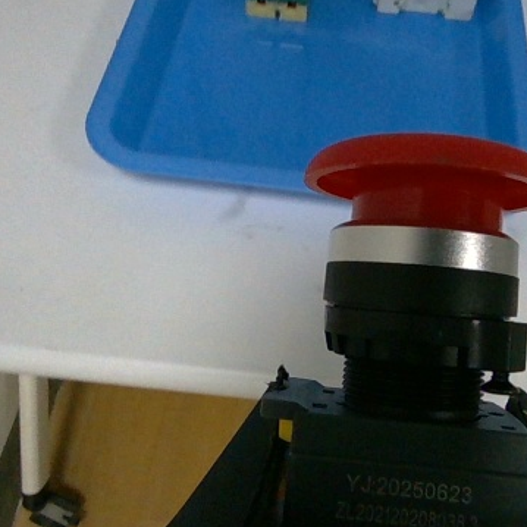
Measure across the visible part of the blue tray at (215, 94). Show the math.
Real span ≈ 26.8 cm
Opposite edges: (116, 46), (526, 46)
Span in the image = 526 - 116 = 410 px
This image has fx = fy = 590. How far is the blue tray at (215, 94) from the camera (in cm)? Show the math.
Depth = focal length * real span / span in the image = 590 * 26.8 / 410 = 38.6 cm
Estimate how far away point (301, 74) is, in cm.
40.3
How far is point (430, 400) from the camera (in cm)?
7.7
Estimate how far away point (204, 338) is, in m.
0.303
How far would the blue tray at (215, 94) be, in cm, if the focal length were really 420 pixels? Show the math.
Depth = focal length * real span / span in the image = 420 * 26.8 / 410 = 27.5 cm
